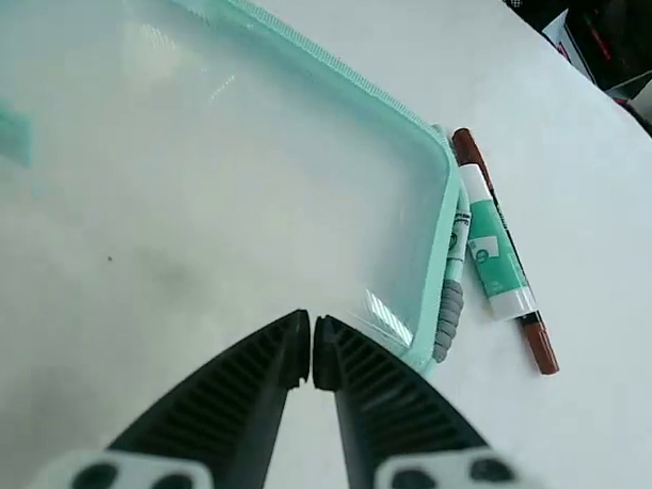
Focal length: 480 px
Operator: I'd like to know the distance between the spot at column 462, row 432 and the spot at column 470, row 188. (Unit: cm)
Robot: 18.6 cm
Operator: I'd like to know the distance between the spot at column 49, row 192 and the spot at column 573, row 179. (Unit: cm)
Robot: 32.9 cm
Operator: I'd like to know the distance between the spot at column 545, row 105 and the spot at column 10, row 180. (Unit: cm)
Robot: 34.8 cm
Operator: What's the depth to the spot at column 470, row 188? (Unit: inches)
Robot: Maybe 10.1 in.
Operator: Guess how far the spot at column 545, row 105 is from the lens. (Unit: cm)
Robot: The depth is 36.4 cm.
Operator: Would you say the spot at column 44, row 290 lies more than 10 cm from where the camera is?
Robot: Yep
